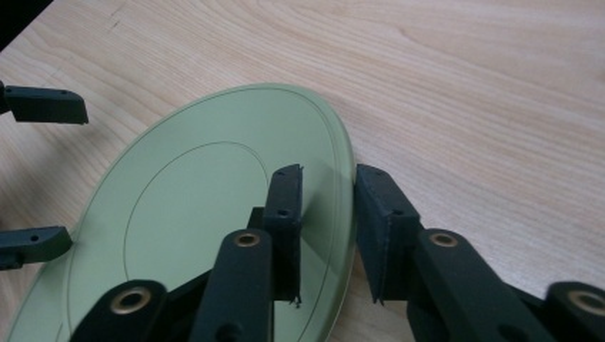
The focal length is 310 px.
<question>Say which is more distant from the camera: the point at (524, 54) or the point at (87, 175).</question>
<answer>the point at (87, 175)</answer>
<question>From the viewpoint of this shot, is the point at (170, 60) under 400 mm away?</question>
<answer>yes</answer>
<question>Please report the distance between the lens and the point at (562, 324). [millimeters]</question>
<answer>54 mm</answer>
<question>I want the depth gap: how far behind the point at (328, 54) is the point at (129, 57)? [millimeters]</question>
<answer>77 mm</answer>
<question>Is the point at (518, 71) at less than 290 mm from the camera?</question>
<answer>yes</answer>
